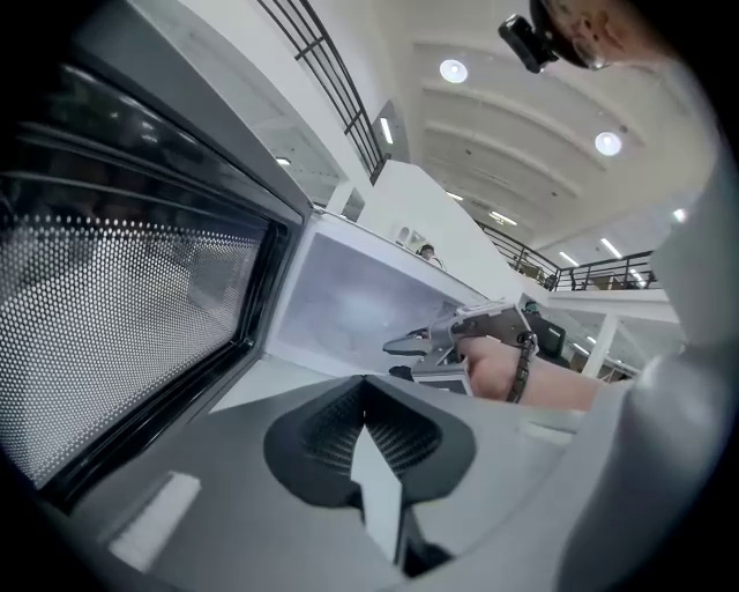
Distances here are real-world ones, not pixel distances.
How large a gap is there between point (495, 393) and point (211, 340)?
0.272 m

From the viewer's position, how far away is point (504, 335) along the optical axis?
0.551 feet

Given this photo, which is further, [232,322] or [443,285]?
[443,285]

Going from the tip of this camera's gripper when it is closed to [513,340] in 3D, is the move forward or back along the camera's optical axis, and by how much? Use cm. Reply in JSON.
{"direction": "forward", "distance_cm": 4.9}

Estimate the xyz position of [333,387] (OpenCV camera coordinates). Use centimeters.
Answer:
(-1.8, 5.1, 8.8)

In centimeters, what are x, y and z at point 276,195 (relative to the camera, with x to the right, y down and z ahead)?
(-6.8, -7.4, 11.4)

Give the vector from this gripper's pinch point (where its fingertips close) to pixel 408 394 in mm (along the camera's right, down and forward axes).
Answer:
(13, -3, -31)

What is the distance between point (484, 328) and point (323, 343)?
0.767 feet

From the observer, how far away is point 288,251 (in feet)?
0.610

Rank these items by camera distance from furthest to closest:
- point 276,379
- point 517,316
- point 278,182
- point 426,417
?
point 276,379 → point 517,316 → point 278,182 → point 426,417

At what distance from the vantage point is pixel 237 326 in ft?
0.581

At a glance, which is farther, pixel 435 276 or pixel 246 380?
pixel 435 276

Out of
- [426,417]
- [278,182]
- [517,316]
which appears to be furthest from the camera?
[517,316]

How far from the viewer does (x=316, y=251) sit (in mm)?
235

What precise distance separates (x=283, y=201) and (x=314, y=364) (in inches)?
9.43

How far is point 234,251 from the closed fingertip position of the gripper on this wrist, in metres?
0.148

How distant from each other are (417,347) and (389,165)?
153.22 inches

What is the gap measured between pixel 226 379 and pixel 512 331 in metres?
0.316

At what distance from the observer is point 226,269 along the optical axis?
0.409ft

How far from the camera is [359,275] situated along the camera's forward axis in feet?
0.873

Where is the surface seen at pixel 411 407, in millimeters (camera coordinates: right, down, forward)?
(20, 50, 69)

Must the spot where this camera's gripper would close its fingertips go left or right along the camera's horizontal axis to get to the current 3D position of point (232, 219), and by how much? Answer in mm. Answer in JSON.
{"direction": "left", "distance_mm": 102}

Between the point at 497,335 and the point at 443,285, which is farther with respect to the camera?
the point at 443,285

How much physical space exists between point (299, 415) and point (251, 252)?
15.0 centimetres

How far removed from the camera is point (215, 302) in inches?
4.99

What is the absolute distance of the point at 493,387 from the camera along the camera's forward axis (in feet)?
0.412

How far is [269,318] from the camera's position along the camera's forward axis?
22.0cm
